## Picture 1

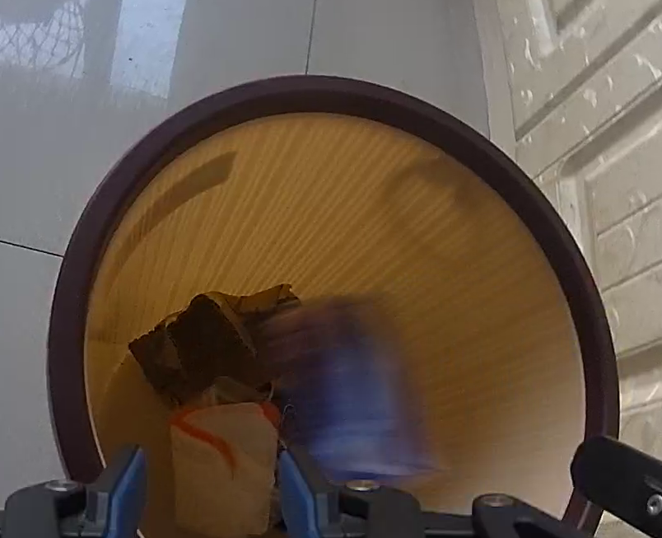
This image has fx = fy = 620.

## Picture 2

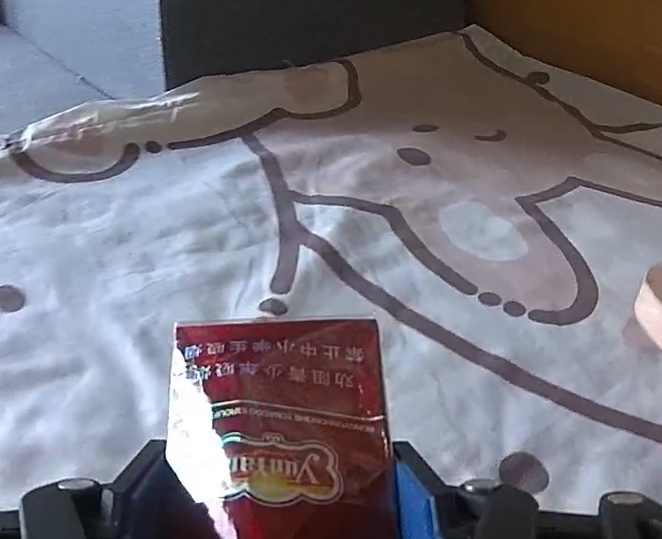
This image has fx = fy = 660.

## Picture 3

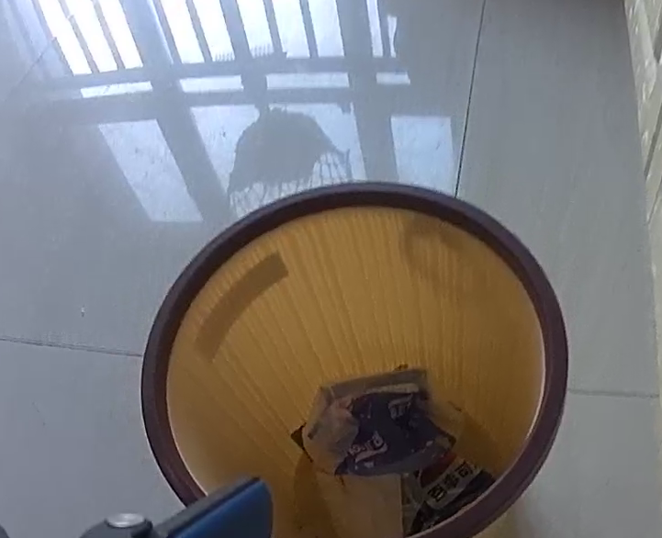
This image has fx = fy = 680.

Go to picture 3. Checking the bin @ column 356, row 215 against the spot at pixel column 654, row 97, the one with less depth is the bin @ column 356, row 215.
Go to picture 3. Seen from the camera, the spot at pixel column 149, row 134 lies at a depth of 95.2 centimetres.
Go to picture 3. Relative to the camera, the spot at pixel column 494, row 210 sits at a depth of 75.4 centimetres.
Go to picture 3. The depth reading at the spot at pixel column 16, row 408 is 72.7 centimetres.
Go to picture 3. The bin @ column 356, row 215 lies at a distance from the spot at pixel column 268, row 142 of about 46.0 centimetres.
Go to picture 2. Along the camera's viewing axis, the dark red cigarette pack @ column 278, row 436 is 12.7 centimetres out.
